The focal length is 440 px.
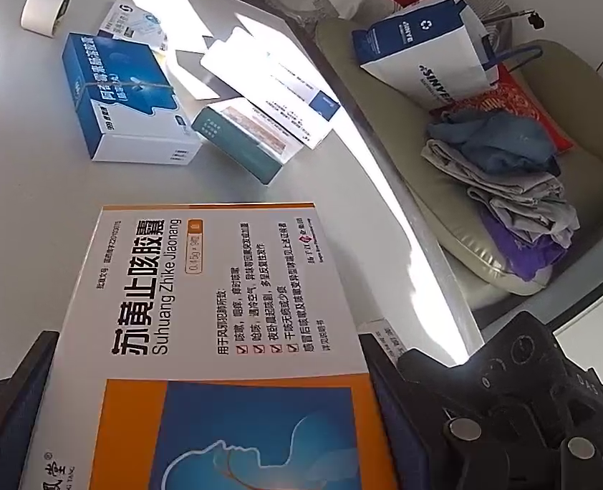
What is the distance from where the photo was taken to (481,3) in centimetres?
172.6

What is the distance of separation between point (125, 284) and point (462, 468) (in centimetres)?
9.3

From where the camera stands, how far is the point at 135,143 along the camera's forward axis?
10.14 inches

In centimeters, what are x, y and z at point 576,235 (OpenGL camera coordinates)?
(79.3, 1.4, -107.4)

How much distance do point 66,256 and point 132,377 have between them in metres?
0.146

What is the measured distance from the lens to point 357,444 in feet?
0.271

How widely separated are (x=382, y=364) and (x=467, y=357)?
1.088ft

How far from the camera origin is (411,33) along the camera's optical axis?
1.030 metres

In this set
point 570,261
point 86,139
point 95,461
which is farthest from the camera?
point 570,261

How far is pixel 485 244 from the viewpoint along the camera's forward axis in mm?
822

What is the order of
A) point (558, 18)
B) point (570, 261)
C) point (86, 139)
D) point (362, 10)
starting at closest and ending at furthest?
point (86, 139) < point (570, 261) < point (362, 10) < point (558, 18)

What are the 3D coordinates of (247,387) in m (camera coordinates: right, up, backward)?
(-0.011, -0.031, -0.091)

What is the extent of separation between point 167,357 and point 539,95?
1661mm

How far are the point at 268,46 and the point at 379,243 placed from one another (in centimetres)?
33.4

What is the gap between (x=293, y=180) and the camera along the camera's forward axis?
1.256 feet

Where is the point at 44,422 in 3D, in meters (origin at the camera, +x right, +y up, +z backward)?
(-0.051, -0.038, -0.074)

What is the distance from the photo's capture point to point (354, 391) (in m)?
0.093

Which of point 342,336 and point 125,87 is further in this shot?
point 125,87

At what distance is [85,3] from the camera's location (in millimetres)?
371

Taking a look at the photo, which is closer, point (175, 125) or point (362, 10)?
point (175, 125)

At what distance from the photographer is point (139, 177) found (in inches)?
10.72

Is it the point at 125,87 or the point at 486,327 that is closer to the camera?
the point at 125,87

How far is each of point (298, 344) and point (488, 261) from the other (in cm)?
80.6
